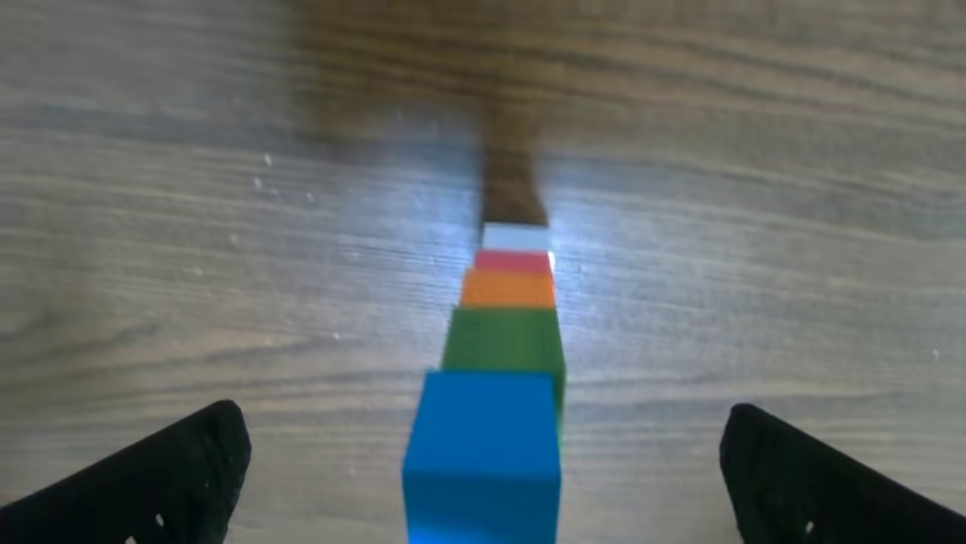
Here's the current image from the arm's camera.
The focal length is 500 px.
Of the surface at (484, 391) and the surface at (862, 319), the surface at (484, 391) is higher.
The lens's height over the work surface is 187 mm.
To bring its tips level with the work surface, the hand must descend 109 mm.
